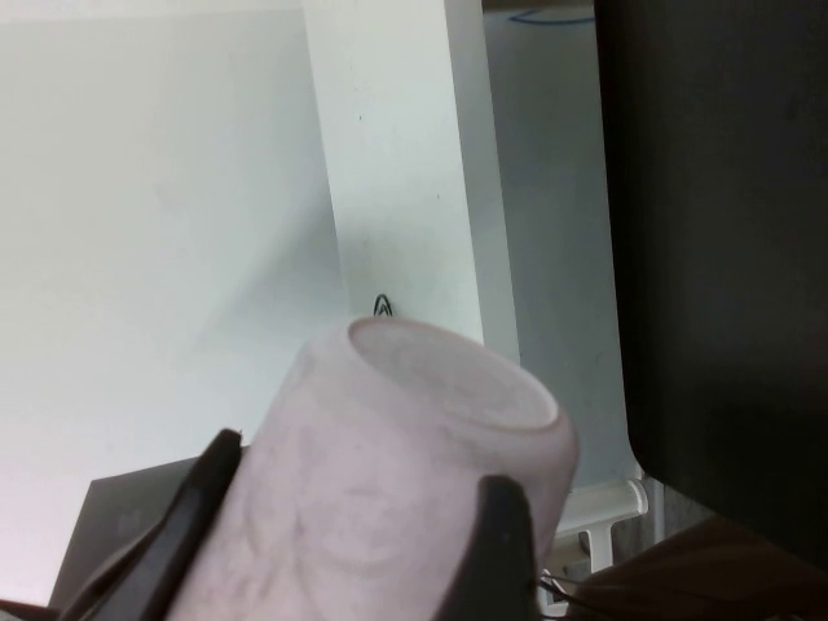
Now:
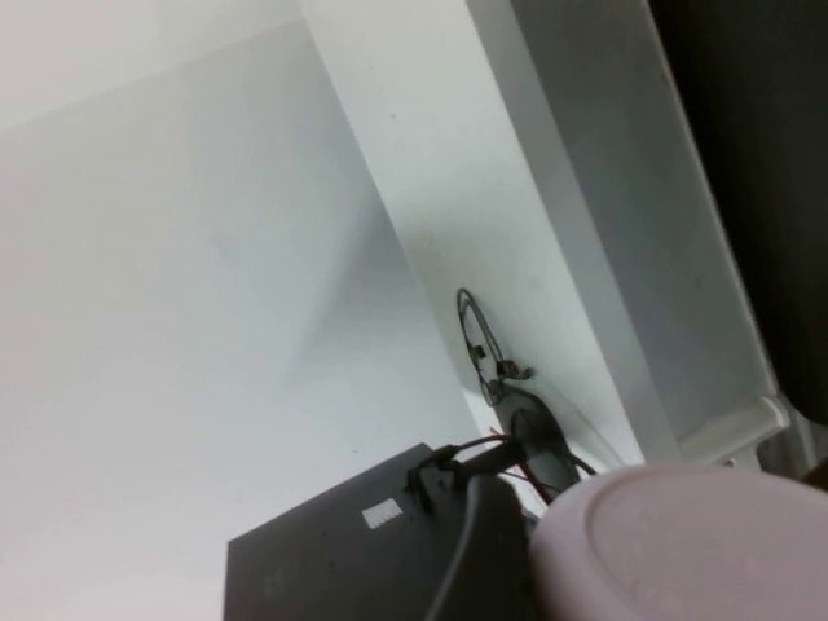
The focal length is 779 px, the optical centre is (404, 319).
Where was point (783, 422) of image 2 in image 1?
[642, 508]
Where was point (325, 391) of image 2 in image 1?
[227, 366]
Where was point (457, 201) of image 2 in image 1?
[398, 210]
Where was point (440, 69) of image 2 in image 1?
[412, 84]
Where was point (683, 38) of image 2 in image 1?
[621, 112]
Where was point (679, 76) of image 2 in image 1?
[611, 145]
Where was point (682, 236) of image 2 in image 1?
[595, 311]
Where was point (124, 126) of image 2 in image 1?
[102, 59]
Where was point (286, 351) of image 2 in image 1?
[200, 317]
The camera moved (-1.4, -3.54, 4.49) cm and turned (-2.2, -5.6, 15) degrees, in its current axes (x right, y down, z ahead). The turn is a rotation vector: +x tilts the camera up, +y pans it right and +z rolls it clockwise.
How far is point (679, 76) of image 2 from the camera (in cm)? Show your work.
In image 1: (611, 145)
Lens distortion: small
Corrected for the turn = (611, 145) rotated by (2.2, 5.6, -15) degrees = (638, 48)
Shift in x = 638 - 679 = -41 px
Pixels from centre = 638 - 404 = 234 px
Depth = (focal length · move right - pixels from centre · move ahead) / shift = (779 · (-1.4) - 234 · 4.49) / (-41) = (-1090.6 - 1050.66) / (-41) = -2141.26 / (-41) = 52.2 cm
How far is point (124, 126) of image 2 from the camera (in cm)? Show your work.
In image 1: (102, 59)
Lens distortion: small
Corrected for the turn = (102, 59) rotated by (2.2, 5.6, -15) degrees = (124, 111)
Shift in y = 111 - 126 = -15 px
Pixels from centre = 111 - 319 = -208 px
Depth = (focal length · move down - pixels from centre · move ahead) / shift = (779 · (-3.54) - (-208) · 4.49) / (-15) = (-2757.66 - (-933.92)) / (-15) = -1823.74 / (-15) = 121.6 cm
